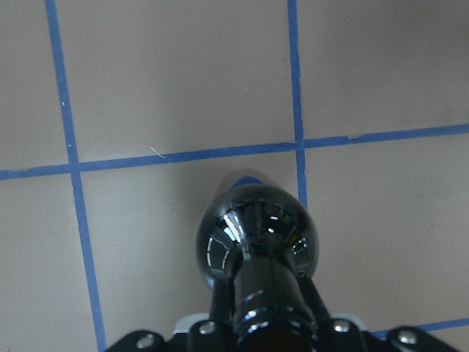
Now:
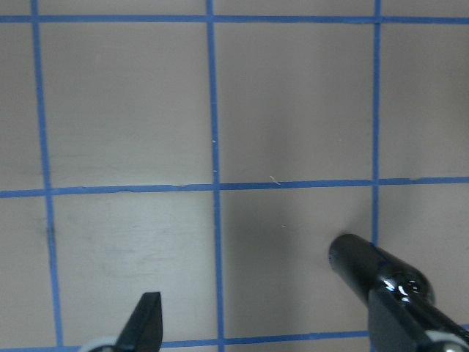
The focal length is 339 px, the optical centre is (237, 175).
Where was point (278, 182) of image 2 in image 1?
[162, 155]
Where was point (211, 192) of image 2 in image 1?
[68, 175]
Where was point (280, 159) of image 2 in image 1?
[161, 122]
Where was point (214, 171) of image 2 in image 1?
[69, 147]
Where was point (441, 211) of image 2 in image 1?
[394, 178]
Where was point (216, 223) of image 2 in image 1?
[81, 217]
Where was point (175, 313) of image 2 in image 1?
[42, 340]
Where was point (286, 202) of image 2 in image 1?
[176, 182]
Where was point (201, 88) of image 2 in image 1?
[34, 27]
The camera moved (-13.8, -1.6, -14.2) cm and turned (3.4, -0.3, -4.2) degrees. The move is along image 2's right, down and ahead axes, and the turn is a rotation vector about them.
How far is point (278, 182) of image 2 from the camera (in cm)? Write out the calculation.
Same point in image 1: (162, 155)
Lens distortion: small
Without the rotation = (162, 155) rotated by (-3.4, 0.3, 4.2) degrees = (165, 170)
Disparity in x = 165 − 278 = -113 px
Pixels from centre = 165 − 237 = -72 px
Depth = (focal length × move right − pixels from centre × move ahead) ÷ disparity = (339 × (-13.8) − (-72) × (-14.2)) ÷ (-113) = (-4678.2 − 1022.4) ÷ (-113) = -5700.6 ÷ (-113) = 50.4 cm
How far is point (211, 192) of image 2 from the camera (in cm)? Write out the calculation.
Same point in image 1: (68, 175)
Lens distortion: small
Without the rotation = (68, 175) rotated by (-3.4, 0.3, 4.2) degrees = (70, 183)
Disparity in x = 70 − 211 = -141 px
Pixels from centre = 70 − 237 = -167 px
Depth = (focal length × move right − pixels from centre × move ahead) ÷ disparity = (339 × (-13.8) − (-167) × (-14.2)) ÷ (-141) = (-4678.2 − 2371.4) ÷ (-141) = -7049.6 ÷ (-141) = 50.0 cm
